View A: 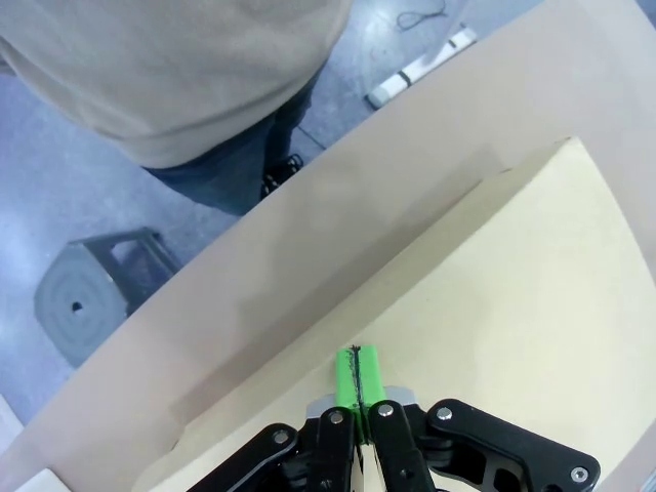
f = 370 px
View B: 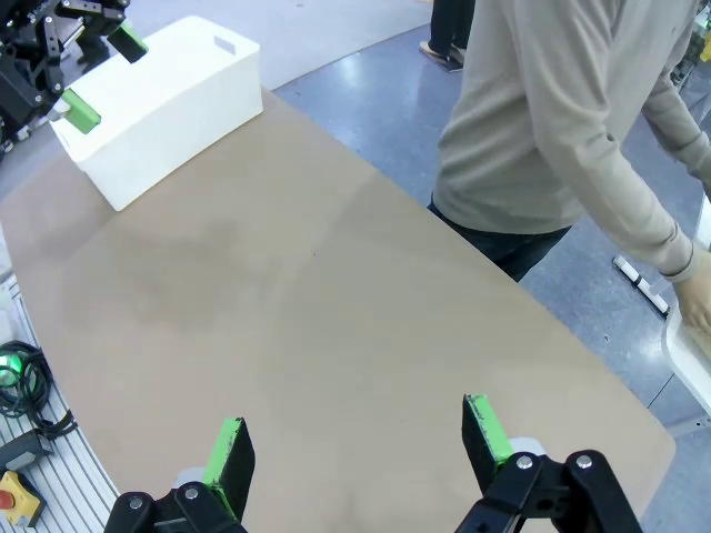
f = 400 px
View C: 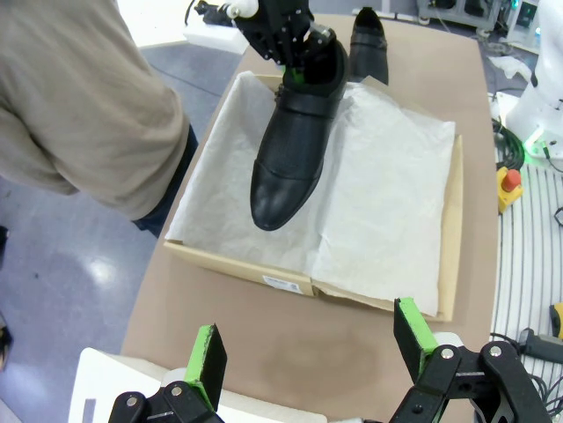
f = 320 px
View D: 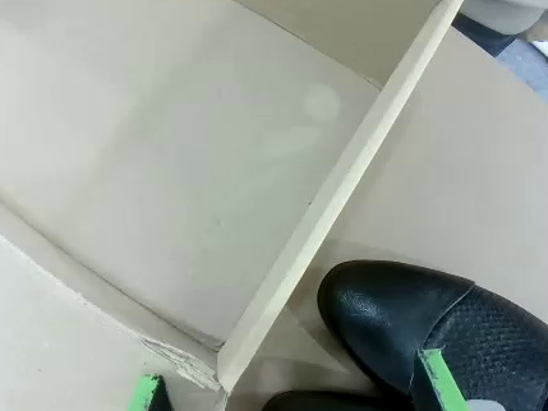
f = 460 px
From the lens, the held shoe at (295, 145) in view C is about 36.2 centimeters away.
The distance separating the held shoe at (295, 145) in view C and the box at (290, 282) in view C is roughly 16.9 centimeters.
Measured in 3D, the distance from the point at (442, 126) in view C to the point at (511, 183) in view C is 22.2 centimeters.
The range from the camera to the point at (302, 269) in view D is 15.5 centimeters.
